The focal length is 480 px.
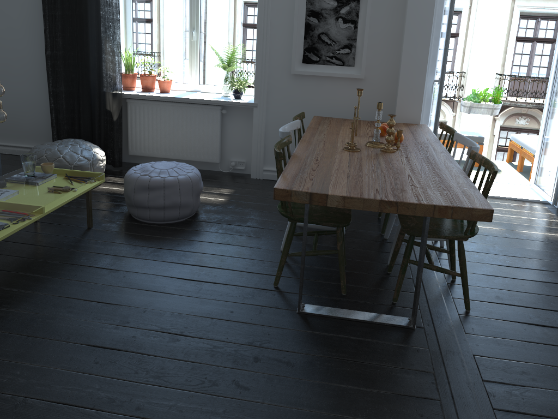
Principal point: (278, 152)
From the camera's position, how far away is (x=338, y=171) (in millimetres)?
2671

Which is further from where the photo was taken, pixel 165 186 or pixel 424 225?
pixel 165 186

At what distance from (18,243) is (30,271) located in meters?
0.46

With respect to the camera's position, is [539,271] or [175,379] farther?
[539,271]

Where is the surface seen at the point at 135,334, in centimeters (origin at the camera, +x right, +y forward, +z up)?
(-69, 231, -87)

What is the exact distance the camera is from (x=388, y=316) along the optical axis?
255 centimetres

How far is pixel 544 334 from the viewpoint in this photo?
2488 millimetres

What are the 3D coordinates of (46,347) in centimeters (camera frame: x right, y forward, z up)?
(-106, 218, -89)

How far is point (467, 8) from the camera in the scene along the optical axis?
11.8 meters

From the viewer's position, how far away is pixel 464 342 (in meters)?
2.38

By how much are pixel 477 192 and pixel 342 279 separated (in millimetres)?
893

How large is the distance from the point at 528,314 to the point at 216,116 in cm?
321

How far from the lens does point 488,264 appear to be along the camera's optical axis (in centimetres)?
325

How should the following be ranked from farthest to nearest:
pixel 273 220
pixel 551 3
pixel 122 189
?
pixel 551 3, pixel 122 189, pixel 273 220

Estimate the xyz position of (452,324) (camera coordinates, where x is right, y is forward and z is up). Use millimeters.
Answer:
(915, 2531, -907)

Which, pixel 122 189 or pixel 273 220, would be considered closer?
pixel 273 220

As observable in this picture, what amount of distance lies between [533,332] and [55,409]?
7.49 feet

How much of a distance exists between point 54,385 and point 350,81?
342 centimetres

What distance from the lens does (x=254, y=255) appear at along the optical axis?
3.20 m

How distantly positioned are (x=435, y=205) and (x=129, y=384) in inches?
60.5

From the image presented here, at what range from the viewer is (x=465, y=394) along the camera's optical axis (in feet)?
6.65

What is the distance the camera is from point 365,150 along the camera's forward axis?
320cm

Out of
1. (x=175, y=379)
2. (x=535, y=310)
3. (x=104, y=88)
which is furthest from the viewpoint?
(x=104, y=88)
